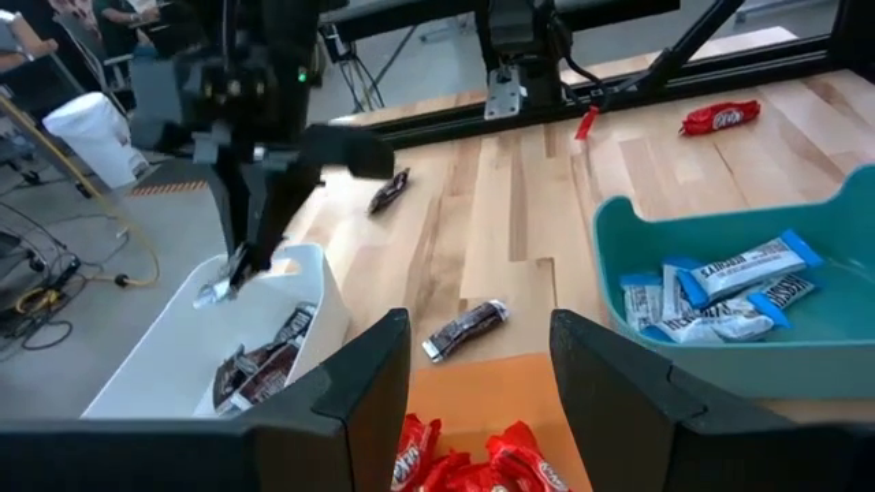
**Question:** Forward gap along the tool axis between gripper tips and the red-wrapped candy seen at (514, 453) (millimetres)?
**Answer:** It's 111 mm.

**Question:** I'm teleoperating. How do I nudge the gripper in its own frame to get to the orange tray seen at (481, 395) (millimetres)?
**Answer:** Go 15 mm right, 131 mm down and 141 mm forward.

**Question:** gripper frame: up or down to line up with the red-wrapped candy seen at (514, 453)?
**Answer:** Shift down.

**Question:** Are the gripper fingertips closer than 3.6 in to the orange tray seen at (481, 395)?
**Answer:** no

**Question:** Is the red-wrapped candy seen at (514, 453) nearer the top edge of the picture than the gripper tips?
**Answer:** No.

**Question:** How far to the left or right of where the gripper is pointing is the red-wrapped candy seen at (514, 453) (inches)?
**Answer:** My estimate is 1.3 in right.

